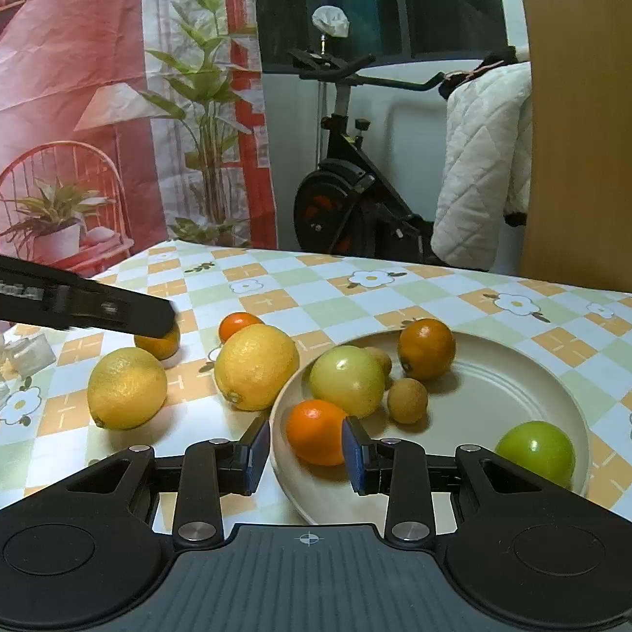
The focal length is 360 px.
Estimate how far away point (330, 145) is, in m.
1.230
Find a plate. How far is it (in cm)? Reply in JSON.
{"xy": [492, 389], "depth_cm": 23.9}
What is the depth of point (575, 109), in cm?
35.9
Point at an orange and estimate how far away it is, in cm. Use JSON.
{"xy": [317, 433], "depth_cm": 18.8}
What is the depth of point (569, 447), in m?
0.141
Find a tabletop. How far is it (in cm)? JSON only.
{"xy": [322, 302], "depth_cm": 40.0}
